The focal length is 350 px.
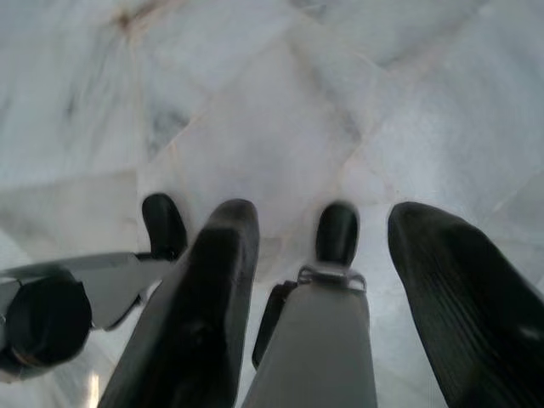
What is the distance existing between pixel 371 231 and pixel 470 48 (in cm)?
36.0

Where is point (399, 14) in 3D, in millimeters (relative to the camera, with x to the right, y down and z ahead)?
(228, -331, 613)

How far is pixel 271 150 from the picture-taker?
2.156ft

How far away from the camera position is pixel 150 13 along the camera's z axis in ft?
2.30

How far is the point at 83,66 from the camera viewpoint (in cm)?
72.8

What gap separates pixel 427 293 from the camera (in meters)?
0.07

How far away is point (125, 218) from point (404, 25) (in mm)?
650

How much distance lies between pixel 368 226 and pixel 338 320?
0.44 meters

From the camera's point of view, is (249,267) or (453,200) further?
(453,200)

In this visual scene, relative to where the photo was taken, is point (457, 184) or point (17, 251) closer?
point (457, 184)

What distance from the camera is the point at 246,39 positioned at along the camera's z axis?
2.183 ft

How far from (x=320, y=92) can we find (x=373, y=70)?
10.1 centimetres

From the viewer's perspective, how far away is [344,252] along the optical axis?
0.57m

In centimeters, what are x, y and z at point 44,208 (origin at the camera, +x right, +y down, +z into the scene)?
(-49.0, 2.0, 74.4)

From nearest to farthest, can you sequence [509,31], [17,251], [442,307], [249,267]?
[442,307], [249,267], [509,31], [17,251]

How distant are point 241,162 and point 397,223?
0.59 meters

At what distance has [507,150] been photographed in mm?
591

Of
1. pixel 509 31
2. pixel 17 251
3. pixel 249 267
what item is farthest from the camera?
pixel 17 251

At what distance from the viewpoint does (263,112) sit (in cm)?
66.0

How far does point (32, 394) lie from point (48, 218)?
0.40m

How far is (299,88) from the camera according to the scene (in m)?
0.65

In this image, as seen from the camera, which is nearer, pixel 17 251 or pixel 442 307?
pixel 442 307

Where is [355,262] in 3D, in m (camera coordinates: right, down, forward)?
(0.154, 0.114, 0.631)
